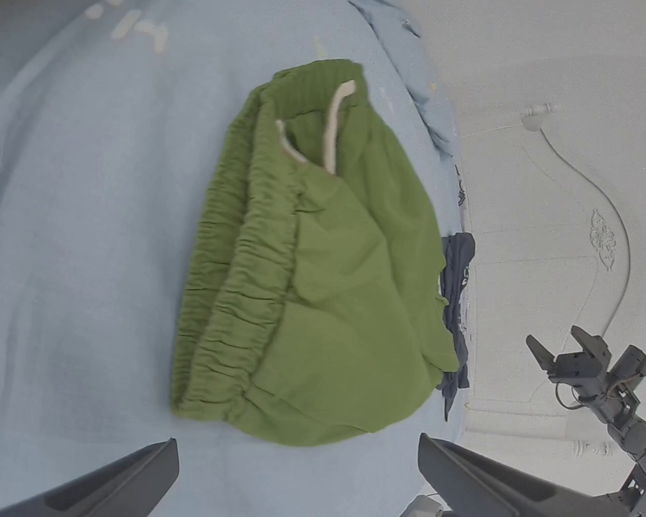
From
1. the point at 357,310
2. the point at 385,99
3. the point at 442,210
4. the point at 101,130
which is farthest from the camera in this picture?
the point at 442,210

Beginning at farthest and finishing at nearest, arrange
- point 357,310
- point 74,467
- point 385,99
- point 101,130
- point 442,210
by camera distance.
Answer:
point 442,210 → point 385,99 → point 357,310 → point 101,130 → point 74,467

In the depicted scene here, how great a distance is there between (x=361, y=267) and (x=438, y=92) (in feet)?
2.609

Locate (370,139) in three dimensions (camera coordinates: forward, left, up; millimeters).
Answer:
(177, -33, 81)

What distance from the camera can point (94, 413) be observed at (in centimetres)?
6.6

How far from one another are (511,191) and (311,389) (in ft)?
3.956

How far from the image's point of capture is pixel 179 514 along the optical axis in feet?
0.245

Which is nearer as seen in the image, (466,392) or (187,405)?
(187,405)

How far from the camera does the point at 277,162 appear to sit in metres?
0.123

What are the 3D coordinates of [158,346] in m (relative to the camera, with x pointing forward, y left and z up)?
(0.095, 0.070, -0.035)

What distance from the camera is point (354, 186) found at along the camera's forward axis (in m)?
0.172

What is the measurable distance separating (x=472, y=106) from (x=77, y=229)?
176.0 centimetres

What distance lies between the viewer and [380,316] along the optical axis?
0.152 meters

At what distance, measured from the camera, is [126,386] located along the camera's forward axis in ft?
0.260

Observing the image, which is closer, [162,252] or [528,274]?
[162,252]

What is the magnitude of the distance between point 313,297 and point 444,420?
643 millimetres

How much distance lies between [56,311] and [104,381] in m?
0.032

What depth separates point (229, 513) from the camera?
0.309ft

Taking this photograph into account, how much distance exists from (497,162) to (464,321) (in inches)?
28.42

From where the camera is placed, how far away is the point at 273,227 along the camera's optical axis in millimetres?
114

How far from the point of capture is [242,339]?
0.103 m

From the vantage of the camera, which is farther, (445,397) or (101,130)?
(445,397)

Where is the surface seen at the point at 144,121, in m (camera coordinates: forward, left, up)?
(0.104, 0.081, 0.068)
